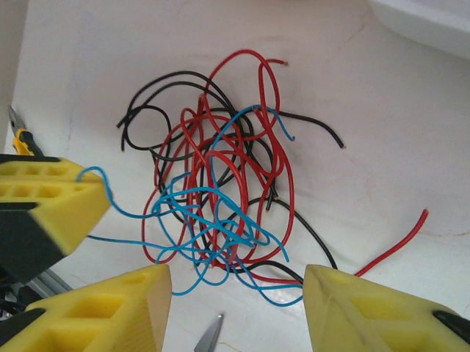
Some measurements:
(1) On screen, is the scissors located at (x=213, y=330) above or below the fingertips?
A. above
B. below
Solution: B. below
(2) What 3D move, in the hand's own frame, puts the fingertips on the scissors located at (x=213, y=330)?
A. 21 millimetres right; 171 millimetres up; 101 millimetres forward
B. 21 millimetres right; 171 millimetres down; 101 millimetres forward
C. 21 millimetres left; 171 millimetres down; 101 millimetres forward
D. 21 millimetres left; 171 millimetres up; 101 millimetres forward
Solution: C. 21 millimetres left; 171 millimetres down; 101 millimetres forward
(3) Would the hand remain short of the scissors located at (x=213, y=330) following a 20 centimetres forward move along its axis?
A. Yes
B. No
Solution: B. No
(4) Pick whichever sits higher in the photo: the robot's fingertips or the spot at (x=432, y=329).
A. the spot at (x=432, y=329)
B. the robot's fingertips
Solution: B. the robot's fingertips
